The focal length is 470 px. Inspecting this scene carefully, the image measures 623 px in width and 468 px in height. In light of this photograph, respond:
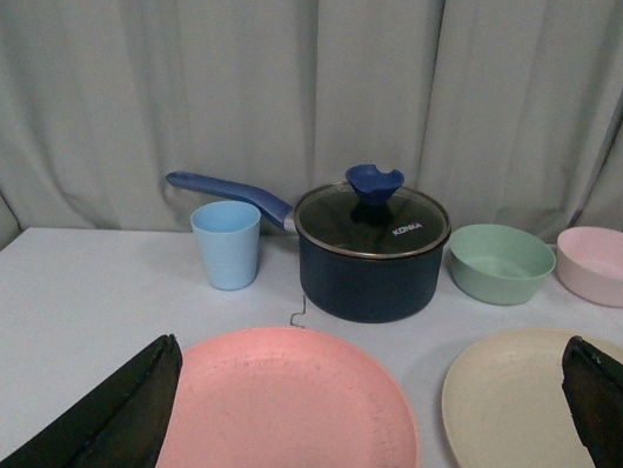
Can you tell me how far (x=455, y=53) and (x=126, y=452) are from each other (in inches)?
19.65

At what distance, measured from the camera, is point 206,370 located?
0.422 meters

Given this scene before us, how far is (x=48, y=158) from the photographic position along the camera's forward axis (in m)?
0.589

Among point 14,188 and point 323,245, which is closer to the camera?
point 323,245

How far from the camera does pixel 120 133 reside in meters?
0.549

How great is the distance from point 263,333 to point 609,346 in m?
0.332

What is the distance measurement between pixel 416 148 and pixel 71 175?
438 millimetres

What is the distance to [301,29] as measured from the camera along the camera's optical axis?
48.8 cm

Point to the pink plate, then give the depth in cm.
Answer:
[286, 429], 37.8 cm

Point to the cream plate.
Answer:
(530, 416)

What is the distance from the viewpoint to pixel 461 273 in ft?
1.767

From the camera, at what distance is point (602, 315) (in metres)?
0.516

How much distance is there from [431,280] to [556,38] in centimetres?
28.9

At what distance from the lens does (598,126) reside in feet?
1.732

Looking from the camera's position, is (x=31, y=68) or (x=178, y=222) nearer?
(x=31, y=68)

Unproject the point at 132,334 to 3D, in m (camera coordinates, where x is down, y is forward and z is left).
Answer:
(0.104, 0.485, 0.185)

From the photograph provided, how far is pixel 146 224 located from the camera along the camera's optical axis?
2.121 ft

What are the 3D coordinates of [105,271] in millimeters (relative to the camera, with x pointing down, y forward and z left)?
(46, 580, 254)

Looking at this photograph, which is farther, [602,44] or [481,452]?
[602,44]
